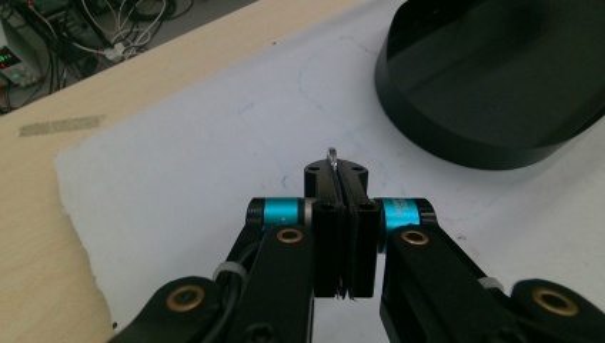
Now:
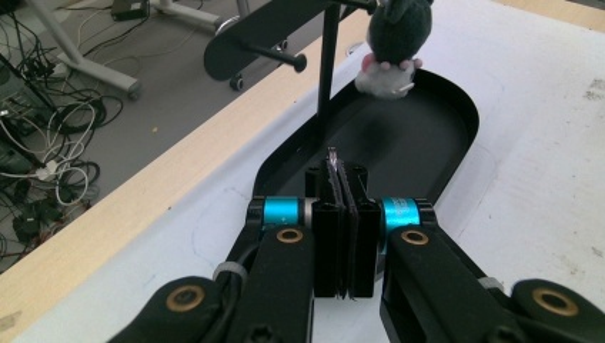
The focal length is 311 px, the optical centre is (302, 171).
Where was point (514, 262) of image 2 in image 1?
out of view
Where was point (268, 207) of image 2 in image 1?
on the gripper
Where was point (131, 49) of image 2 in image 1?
out of view
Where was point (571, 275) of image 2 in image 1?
out of view
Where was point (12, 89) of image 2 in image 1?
out of view
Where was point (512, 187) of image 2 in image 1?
out of view
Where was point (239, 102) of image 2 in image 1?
out of view
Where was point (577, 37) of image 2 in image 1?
out of view
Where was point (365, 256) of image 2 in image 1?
on the gripper
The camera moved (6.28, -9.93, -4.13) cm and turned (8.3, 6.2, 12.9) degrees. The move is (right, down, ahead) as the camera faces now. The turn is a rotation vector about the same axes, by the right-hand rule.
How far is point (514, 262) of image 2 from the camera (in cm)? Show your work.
Same point in image 1: out of view, so can't triangulate
Depth ≈ 27.4 cm
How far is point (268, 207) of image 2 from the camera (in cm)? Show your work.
Same point in image 1: it moves with the camera, so can't triangulate
Depth ≈ 8.9 cm
